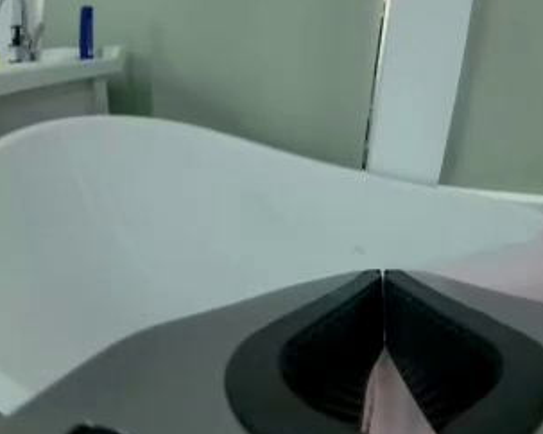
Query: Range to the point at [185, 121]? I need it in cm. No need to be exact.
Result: 100 centimetres
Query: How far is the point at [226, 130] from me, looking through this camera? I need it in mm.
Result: 964 millimetres
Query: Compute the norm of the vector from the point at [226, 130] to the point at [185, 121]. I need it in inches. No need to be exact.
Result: 7 inches
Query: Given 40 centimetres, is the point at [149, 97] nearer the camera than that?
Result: No
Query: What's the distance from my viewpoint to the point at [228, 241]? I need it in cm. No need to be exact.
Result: 79 centimetres
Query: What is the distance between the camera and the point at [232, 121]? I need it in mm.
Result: 939 millimetres
